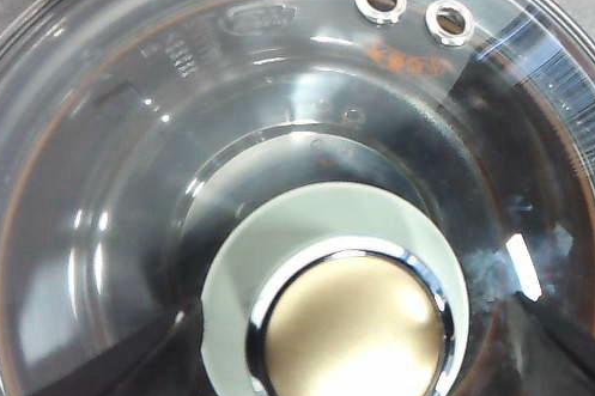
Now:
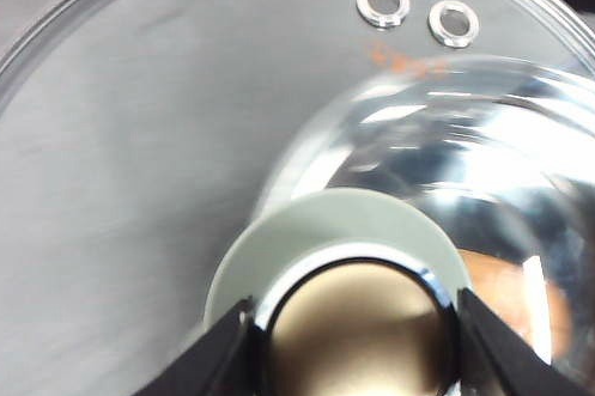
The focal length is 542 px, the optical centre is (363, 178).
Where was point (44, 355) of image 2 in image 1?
out of view
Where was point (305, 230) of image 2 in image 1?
moved
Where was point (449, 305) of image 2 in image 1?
on the gripper
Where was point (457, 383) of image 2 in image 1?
on the gripper
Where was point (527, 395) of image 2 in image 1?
on the gripper
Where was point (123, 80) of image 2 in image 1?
out of view
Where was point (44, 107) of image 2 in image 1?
out of view
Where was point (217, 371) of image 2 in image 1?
on the gripper
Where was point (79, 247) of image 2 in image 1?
out of view
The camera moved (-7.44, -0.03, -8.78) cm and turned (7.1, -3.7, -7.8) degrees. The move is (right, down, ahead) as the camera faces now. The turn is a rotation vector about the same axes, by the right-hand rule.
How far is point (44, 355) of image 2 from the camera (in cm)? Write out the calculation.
In image 1: out of view, so can't triangulate
Depth ≈ 36.0 cm
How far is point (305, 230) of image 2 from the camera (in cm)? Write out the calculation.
In image 1: it moved, so can't triangulate
Depth ≈ 12.2 cm
